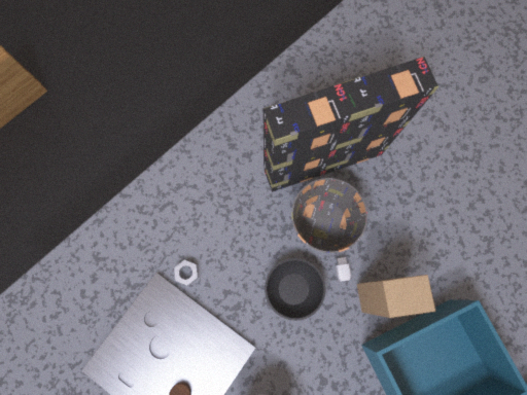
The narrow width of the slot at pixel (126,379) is 0.5 inches.
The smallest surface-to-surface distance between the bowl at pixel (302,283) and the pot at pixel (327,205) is 0.8 inches.
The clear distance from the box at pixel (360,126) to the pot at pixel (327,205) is 0.8 inches.
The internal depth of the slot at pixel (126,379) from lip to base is 0.2 inches.
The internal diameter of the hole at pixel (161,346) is 1.3 inches.
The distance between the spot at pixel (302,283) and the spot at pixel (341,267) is 2.4 inches.
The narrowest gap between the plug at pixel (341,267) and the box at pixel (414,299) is 0.5 inches.
